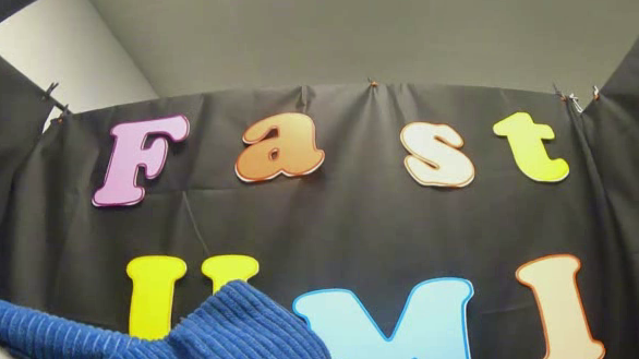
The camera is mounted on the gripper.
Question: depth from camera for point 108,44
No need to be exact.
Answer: 82 inches.

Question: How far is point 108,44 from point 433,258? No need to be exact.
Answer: 104 inches.

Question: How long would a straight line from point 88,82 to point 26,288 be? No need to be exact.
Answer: 68 inches.

